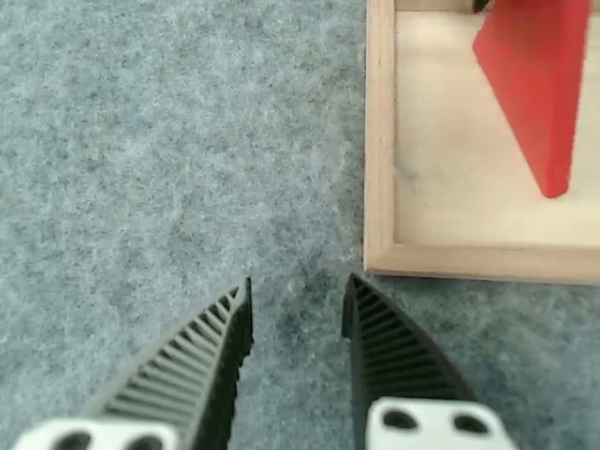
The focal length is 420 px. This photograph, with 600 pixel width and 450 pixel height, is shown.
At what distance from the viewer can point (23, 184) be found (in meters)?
0.170

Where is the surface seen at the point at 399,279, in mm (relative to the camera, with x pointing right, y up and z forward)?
(36, -19, 150)

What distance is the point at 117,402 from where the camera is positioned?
0.081m

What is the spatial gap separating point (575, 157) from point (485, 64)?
0.158ft

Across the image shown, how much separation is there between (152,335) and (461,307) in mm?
108

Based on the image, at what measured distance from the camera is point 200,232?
0.160 metres

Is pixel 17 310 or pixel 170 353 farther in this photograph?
pixel 17 310

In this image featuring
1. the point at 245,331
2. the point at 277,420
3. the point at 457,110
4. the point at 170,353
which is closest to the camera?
the point at 170,353

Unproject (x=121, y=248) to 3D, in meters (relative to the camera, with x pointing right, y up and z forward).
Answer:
(-0.067, -0.008, 0.160)

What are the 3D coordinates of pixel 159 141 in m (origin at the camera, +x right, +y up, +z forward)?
(-0.056, 0.035, 0.171)

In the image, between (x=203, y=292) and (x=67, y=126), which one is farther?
(x=67, y=126)

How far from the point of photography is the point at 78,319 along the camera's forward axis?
0.153m

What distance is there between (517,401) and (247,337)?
0.295 feet

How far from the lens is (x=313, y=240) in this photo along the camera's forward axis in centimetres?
15.6

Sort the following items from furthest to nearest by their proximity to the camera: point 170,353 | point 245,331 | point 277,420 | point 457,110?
point 457,110
point 277,420
point 245,331
point 170,353

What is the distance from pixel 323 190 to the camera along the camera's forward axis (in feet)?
0.527

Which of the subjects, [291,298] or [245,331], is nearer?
[245,331]

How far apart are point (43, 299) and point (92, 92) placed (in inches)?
3.43

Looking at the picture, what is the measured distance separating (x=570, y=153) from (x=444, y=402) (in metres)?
0.103

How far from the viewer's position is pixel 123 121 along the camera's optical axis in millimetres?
175

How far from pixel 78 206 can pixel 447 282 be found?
142mm

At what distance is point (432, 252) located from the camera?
0.472ft

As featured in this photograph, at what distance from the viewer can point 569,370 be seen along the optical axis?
13.8 centimetres
